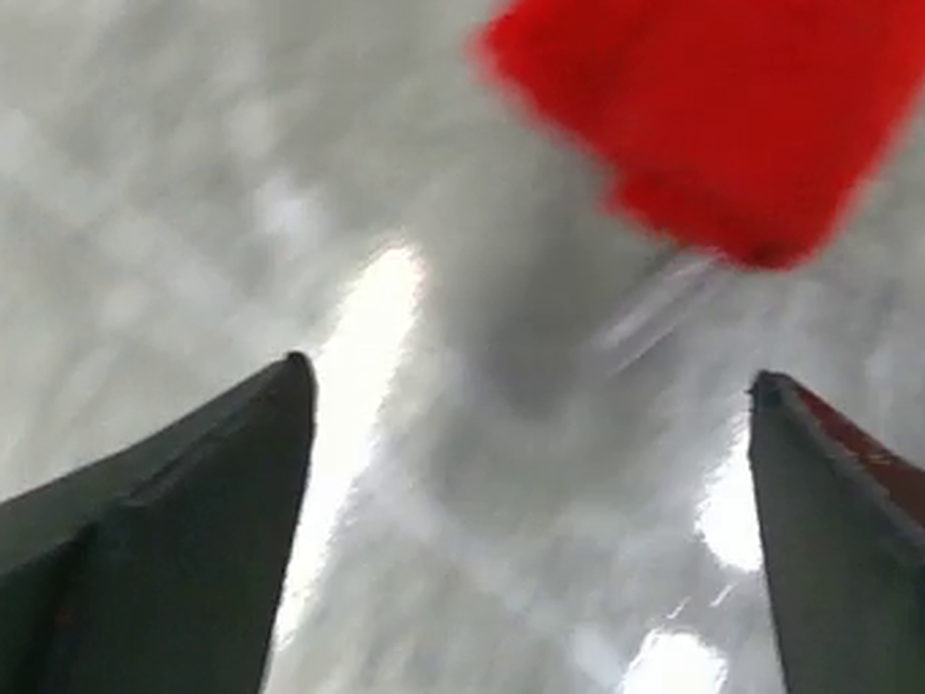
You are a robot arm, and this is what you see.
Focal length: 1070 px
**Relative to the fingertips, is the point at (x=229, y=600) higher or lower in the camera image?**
Lower.

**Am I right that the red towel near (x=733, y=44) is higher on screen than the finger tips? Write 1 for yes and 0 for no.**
1.

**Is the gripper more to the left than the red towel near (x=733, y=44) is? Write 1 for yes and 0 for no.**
1

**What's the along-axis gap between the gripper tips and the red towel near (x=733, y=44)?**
Roughly 91 millimeters.

